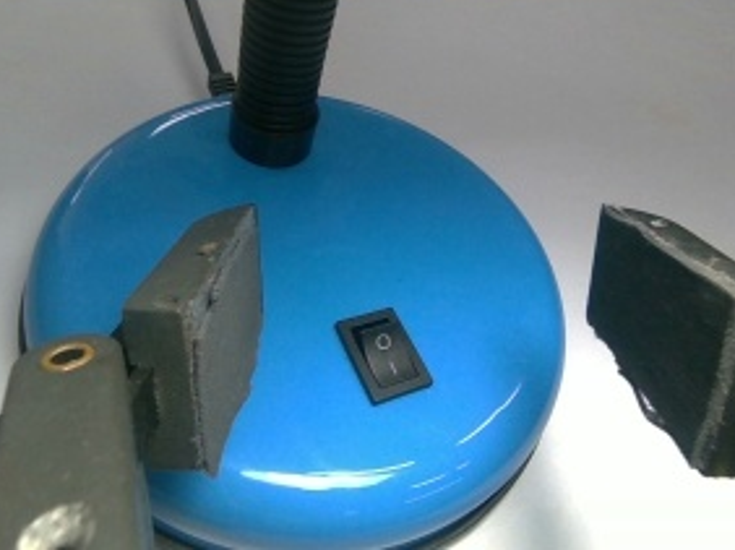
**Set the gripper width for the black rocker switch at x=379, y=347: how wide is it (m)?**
That'd be about 0.014 metres.

